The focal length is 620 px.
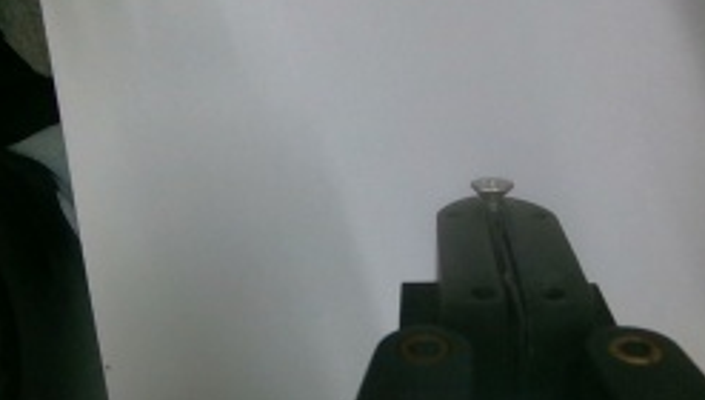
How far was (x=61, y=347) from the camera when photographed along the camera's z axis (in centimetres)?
37.6

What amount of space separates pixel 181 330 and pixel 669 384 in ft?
0.87

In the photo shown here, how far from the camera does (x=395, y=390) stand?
0.211ft

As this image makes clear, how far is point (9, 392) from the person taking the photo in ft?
1.13

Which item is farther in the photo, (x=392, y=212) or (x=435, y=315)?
(x=392, y=212)

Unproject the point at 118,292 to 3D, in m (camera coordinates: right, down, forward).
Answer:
(-0.107, 0.043, 0.305)

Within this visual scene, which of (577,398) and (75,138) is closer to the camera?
(577,398)

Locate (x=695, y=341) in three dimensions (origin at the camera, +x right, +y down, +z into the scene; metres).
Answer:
(0.153, 0.063, 0.258)

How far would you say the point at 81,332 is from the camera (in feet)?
1.28

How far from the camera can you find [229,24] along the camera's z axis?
318mm

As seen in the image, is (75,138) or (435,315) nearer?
(435,315)

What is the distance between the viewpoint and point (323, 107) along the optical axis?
0.997 feet

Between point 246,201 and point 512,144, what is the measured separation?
12.8 cm

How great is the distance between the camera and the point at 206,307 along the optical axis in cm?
29.7

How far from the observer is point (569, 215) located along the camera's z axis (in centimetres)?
27.6

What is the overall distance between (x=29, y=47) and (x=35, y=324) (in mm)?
970

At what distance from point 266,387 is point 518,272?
0.725ft
